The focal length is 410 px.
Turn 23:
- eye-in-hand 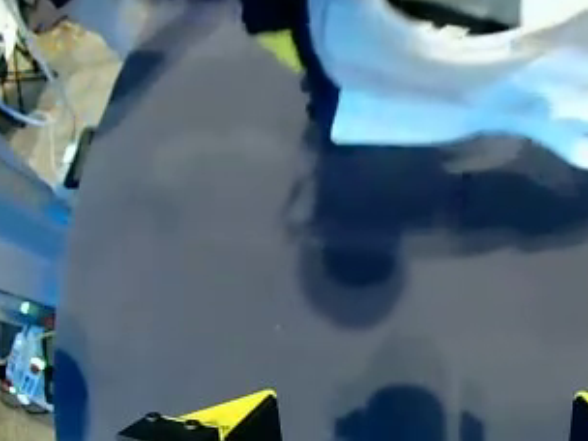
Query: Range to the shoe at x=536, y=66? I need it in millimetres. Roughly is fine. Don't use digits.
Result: one hundred forty-six millimetres
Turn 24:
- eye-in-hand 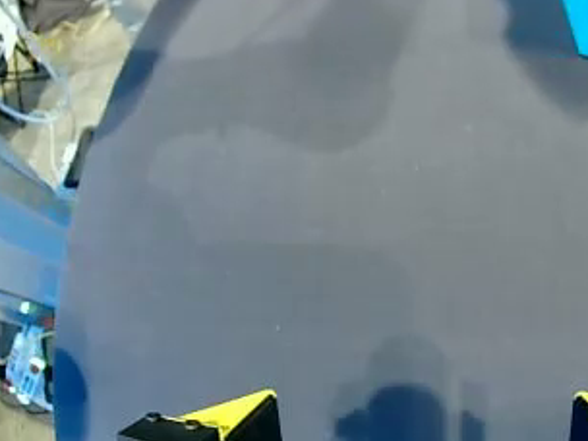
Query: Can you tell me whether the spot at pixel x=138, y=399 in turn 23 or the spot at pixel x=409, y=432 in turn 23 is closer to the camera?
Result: the spot at pixel x=409, y=432 in turn 23
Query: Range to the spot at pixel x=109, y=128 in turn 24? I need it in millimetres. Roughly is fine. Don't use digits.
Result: five hundred twenty-three millimetres
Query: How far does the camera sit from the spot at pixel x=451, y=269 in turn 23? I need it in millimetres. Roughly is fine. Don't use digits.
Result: three hundred forty-one millimetres
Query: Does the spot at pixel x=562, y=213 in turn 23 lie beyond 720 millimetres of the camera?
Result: nope
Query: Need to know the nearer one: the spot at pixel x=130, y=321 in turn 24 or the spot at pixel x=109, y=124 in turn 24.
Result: the spot at pixel x=130, y=321 in turn 24
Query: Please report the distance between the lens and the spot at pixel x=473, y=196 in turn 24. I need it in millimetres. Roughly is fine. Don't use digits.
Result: three hundred fifty-eight millimetres
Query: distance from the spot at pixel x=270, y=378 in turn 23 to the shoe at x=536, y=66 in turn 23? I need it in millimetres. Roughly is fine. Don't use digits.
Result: three hundred twenty-two millimetres
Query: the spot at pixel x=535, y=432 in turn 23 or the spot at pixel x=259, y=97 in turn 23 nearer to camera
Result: the spot at pixel x=535, y=432 in turn 23
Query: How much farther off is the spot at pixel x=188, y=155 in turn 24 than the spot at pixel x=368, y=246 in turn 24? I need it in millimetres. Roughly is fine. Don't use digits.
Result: ninety-four millimetres
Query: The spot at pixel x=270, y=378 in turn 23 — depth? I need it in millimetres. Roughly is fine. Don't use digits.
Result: three hundred fifty-two millimetres
